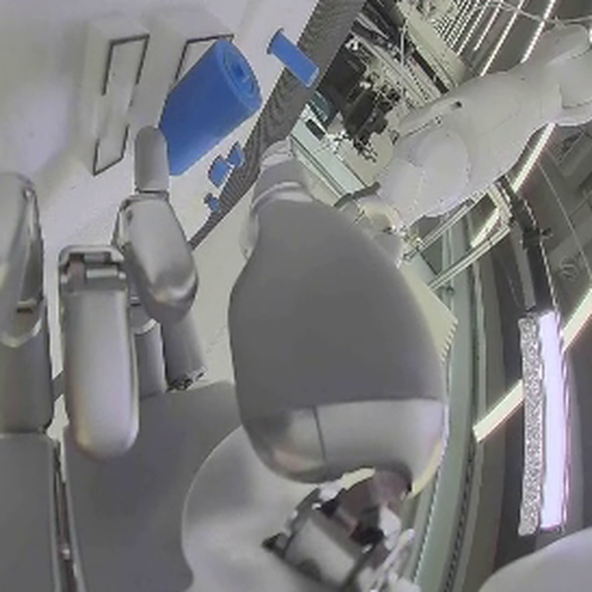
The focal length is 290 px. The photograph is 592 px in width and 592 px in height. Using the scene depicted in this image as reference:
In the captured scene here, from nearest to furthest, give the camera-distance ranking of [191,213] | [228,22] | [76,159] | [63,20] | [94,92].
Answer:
[63,20]
[94,92]
[76,159]
[228,22]
[191,213]

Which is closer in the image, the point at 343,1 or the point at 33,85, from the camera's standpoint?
the point at 33,85

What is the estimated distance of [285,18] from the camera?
0.193 metres

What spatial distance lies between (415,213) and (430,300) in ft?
3.845

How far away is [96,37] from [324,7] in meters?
0.316

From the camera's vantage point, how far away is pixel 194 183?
261mm

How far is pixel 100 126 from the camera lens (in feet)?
0.276

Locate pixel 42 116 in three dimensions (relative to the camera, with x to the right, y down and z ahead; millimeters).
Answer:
(-87, -47, 66)

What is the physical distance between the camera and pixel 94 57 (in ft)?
0.217

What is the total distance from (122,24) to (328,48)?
46.8 cm

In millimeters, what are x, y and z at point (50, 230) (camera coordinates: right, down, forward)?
(-121, -21, 110)

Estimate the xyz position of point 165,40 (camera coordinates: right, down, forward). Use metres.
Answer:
(-0.047, -0.078, 0.084)

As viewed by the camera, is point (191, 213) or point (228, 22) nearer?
point (228, 22)

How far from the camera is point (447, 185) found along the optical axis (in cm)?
33.2

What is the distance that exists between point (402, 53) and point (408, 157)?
1.580 ft

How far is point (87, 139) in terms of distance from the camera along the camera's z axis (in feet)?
0.286

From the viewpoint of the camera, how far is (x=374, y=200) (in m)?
0.366

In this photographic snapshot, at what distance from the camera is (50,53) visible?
0.177ft

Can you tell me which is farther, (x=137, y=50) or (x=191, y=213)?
(x=191, y=213)

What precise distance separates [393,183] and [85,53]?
0.347 meters

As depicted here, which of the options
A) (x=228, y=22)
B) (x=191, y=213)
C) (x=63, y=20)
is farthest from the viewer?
(x=191, y=213)

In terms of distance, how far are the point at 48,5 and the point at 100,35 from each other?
0.79 inches

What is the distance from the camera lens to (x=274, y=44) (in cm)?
19.1
